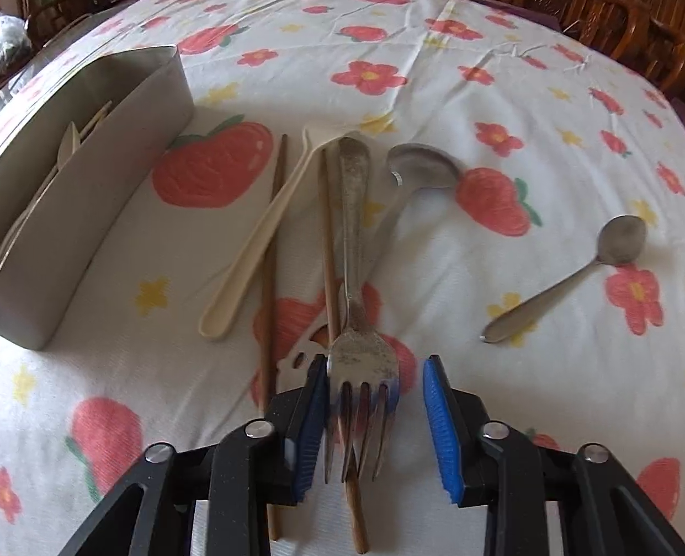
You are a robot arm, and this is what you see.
Which has the larger distance to the camera, the metal fork at x=359, y=351 or the metal ladle-like spoon at x=423, y=169?
Answer: the metal ladle-like spoon
What depth does the camera see the cream plastic utensil at x=263, y=236 at? Answer in centimeters.
Answer: The camera is 16.0 cm from the cream plastic utensil at x=263, y=236.
Does the small metal spoon at x=571, y=279 appear deeper in the image than point x=232, y=549?
Answer: yes
camera to point x=590, y=252 distance pls
Answer in centimeters.
Answer: Around 16.0 cm.
Where along the depth axis is point x=476, y=166, counting from the camera? Answer in centimeters.
Answer: I'd say 18.7 cm.
Q: distance between the small metal spoon at x=571, y=279 and point x=450, y=555? Answer in centimeters.
Answer: 14.8 cm or so.
